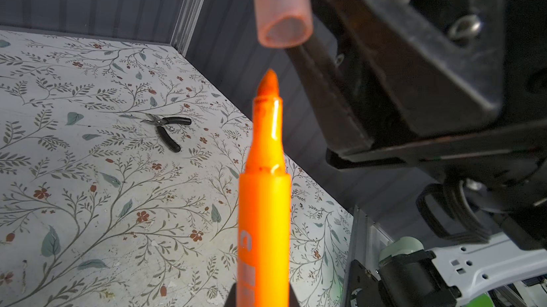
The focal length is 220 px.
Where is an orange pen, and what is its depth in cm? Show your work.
Location: (264, 179)
Endpoints: (238, 217), (290, 218)
Size in pixels = √((290 - 238)² + (218 - 217)²) = 52 px
Physical size ≈ 1.4 cm
Depth = focal length × physical size / size in pixels = 220 × 1.4 / 52 = 5.9 cm
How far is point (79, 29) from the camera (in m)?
0.49
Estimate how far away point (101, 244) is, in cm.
24.9
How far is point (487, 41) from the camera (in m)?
0.07
